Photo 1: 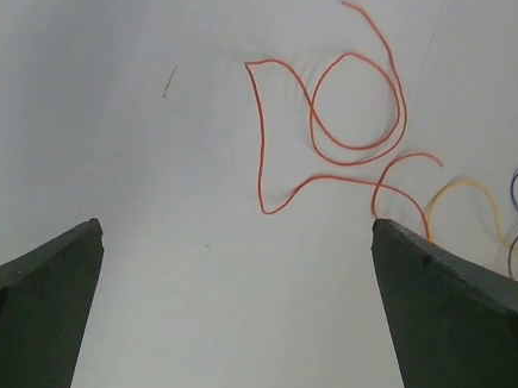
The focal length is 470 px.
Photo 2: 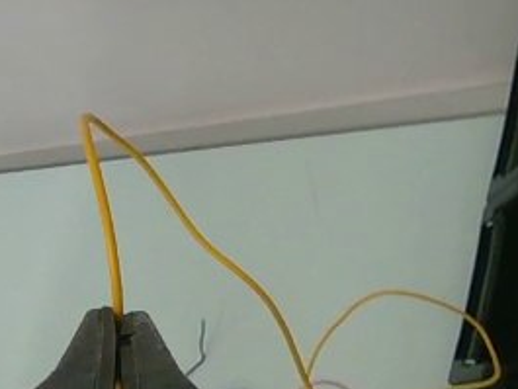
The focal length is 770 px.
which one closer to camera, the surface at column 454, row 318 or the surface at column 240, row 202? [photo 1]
the surface at column 454, row 318

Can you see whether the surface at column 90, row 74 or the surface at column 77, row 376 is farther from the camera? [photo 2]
the surface at column 90, row 74

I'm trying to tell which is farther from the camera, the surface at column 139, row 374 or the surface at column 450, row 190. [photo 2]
the surface at column 450, row 190

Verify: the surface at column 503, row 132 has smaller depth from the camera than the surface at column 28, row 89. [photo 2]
yes

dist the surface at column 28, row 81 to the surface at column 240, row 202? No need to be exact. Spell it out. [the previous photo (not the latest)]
one hundred seventy-one millimetres

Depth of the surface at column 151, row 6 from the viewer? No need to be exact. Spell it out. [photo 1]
three hundred twenty-two millimetres

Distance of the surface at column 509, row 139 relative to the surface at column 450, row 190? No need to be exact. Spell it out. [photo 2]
sixty-four millimetres

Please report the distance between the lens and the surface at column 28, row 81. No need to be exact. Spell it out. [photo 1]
three hundred one millimetres

